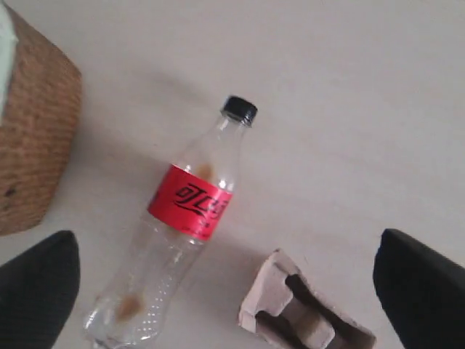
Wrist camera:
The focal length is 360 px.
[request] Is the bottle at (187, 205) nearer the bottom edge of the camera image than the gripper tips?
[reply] no
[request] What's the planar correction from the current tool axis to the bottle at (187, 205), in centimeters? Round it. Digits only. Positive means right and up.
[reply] [-3, -6]
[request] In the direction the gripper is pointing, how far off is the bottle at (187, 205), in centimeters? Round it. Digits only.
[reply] 16
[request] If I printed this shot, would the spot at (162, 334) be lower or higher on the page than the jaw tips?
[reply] lower
